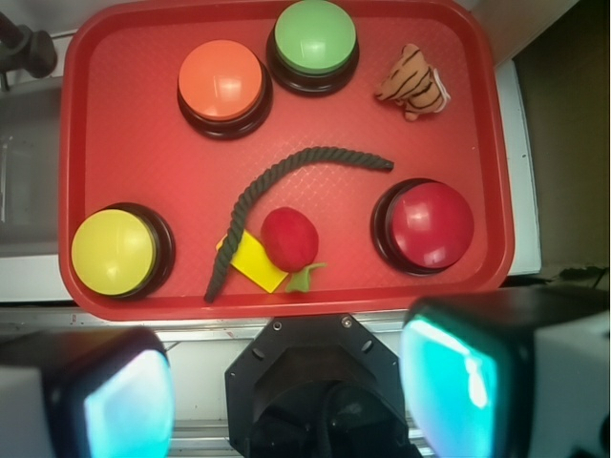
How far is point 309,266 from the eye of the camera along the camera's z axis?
27.0cm

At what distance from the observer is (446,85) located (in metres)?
0.296

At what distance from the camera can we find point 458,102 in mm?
296

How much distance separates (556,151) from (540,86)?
0.216ft

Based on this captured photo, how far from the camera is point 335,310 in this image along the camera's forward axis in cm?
26.9

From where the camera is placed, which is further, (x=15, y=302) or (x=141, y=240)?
(x=15, y=302)

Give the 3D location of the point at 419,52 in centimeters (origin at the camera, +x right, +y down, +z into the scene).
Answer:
(11.0, -15.3, 25.7)

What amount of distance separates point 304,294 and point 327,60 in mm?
200

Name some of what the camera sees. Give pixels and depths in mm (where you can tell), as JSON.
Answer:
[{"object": "orange button", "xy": [220, 81], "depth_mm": 257}, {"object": "dark rope", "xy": [281, 166]}, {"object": "green button", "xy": [314, 36], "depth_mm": 261}, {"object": "red tray", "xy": [86, 143], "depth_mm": 286}]

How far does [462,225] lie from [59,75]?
41.2cm

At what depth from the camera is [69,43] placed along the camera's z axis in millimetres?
303

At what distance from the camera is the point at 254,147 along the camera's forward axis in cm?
28.7

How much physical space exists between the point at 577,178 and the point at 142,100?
40.3 centimetres

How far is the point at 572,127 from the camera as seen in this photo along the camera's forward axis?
0.836ft

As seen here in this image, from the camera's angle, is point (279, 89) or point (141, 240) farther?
point (279, 89)

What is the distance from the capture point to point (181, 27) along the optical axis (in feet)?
0.972

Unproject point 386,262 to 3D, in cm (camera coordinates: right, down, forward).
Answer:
(8.7, 2.6, 28.3)
